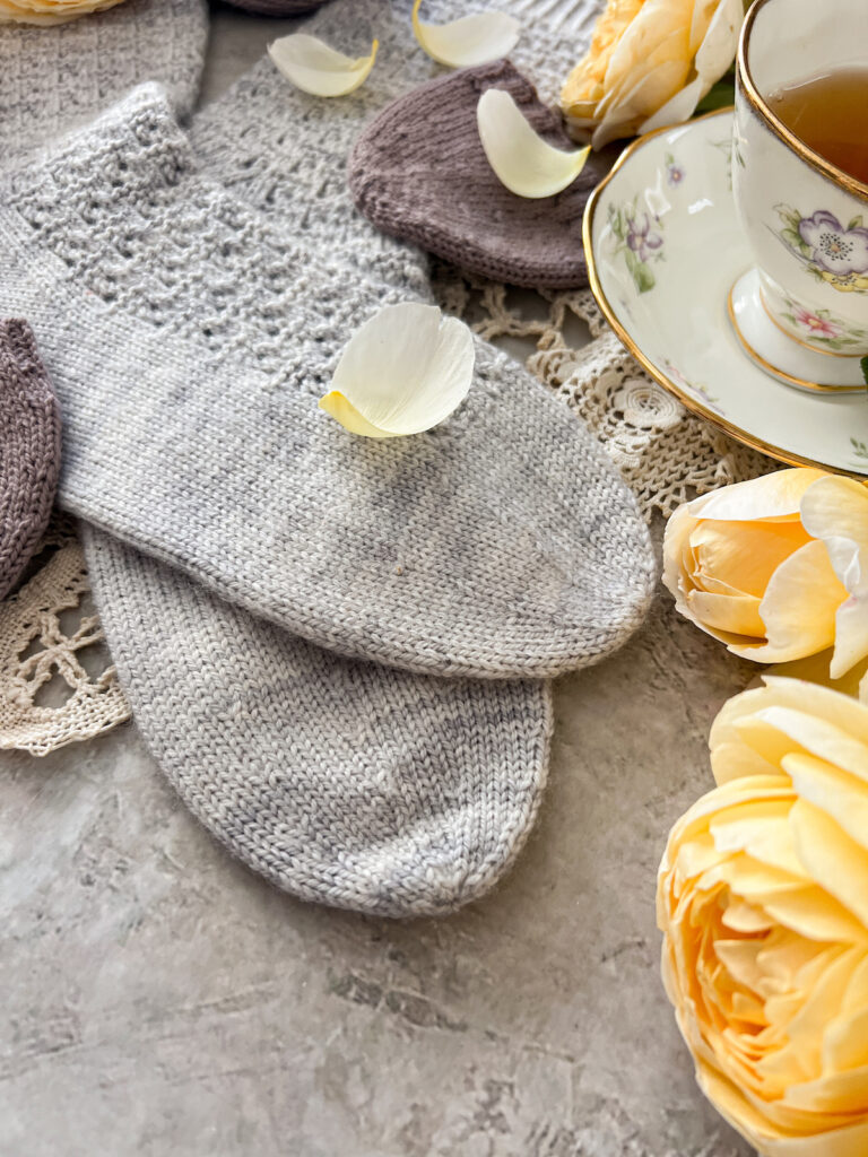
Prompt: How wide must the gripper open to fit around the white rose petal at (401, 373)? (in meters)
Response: Approx. 0.04 metres.

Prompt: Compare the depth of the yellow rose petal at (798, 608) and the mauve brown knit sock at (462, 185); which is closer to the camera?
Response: The yellow rose petal.

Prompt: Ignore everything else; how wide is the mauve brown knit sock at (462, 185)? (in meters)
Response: Approx. 0.09 metres.

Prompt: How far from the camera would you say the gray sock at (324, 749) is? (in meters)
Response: Approx. 0.42 metres.

